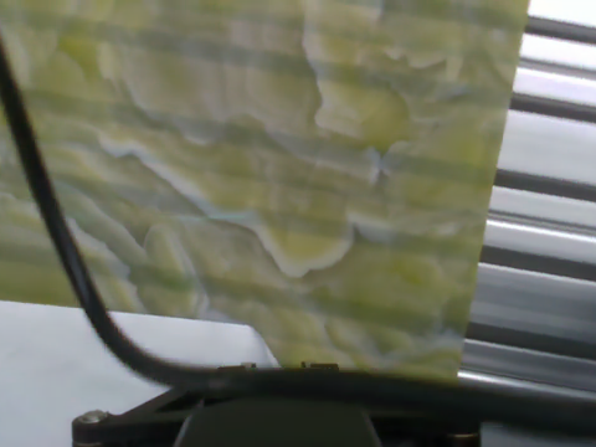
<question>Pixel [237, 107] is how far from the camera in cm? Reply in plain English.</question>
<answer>From the look of it, pixel [237, 107] is 28.5 centimetres from the camera.</answer>
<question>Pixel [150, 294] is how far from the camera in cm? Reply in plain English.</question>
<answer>From the look of it, pixel [150, 294] is 29.2 centimetres from the camera.</answer>
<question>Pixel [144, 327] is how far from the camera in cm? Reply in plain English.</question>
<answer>From the look of it, pixel [144, 327] is 29.3 centimetres from the camera.</answer>
